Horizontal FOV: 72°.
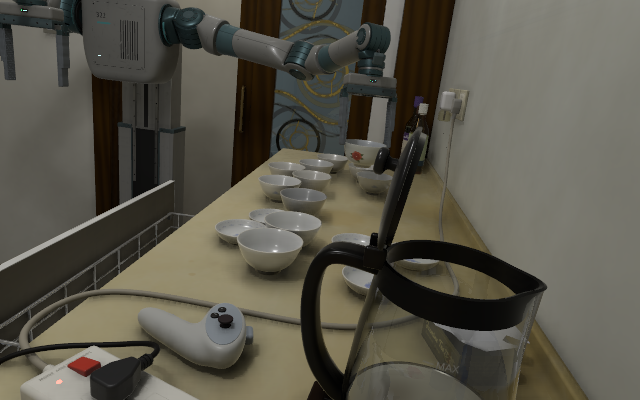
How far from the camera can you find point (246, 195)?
116.8 centimetres

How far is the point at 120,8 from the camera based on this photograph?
1.47 m

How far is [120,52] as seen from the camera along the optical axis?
150.4 cm

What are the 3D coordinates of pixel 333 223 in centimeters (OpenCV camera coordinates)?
(3.1, 5.5, 102.8)

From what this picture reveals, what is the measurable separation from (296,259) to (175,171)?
118.6 centimetres

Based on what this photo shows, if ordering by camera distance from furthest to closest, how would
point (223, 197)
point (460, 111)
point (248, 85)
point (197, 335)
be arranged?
point (248, 85) > point (460, 111) > point (223, 197) > point (197, 335)

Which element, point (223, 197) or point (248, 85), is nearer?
point (223, 197)

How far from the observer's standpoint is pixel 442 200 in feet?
3.94

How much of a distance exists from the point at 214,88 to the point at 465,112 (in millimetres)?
2136

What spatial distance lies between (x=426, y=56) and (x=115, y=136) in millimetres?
1435

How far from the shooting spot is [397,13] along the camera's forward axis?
5.723ft

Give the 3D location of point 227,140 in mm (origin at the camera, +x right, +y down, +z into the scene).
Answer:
(-645, -415, 3076)

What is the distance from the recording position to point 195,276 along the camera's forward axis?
2.310 feet

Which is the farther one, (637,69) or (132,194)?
(132,194)

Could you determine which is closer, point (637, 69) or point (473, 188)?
point (637, 69)

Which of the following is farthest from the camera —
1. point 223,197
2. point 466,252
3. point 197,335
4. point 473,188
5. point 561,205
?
point 223,197

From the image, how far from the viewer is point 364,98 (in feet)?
6.09

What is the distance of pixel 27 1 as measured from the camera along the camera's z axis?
100.2 cm

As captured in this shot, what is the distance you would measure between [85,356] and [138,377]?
0.247ft

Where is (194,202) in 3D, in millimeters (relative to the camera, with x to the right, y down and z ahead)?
(-919, 18, 3229)

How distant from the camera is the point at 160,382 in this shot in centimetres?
42.7

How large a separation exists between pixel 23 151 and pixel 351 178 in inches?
64.56

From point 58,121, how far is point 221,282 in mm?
1776
